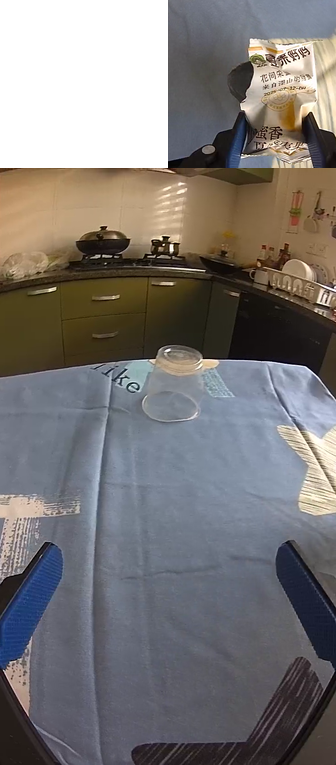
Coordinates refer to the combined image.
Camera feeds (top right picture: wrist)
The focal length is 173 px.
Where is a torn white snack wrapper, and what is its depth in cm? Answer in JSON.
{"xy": [283, 84], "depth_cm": 10.0}
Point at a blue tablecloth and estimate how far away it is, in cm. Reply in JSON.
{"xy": [192, 31], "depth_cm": 14.0}
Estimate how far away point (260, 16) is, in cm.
14.2
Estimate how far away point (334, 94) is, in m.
0.126
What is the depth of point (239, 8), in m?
0.145
